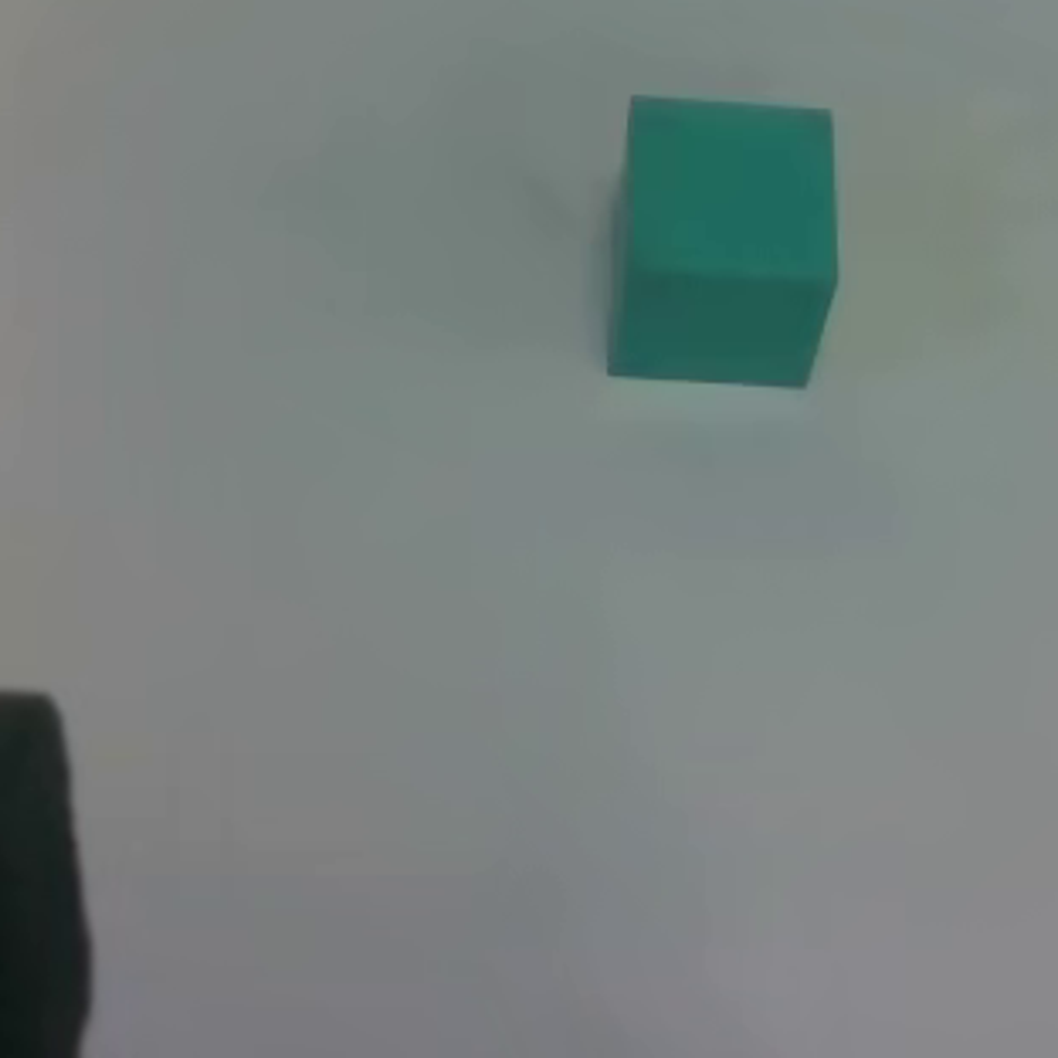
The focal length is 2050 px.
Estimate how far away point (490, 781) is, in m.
0.350
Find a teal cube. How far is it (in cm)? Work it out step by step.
Location: (730, 194)
Endpoints: (718, 382), (736, 101)
Apparent size = sqrt((736 - 718)^2 + (382 - 101)^2) = 282 px
Real size ≈ 5.4 cm
Distance from the camera = focal length * real size / apparent size = 2050 * 5.4 / 282 = 39.3 cm
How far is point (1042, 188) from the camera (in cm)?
44.0
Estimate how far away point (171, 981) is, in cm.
32.5
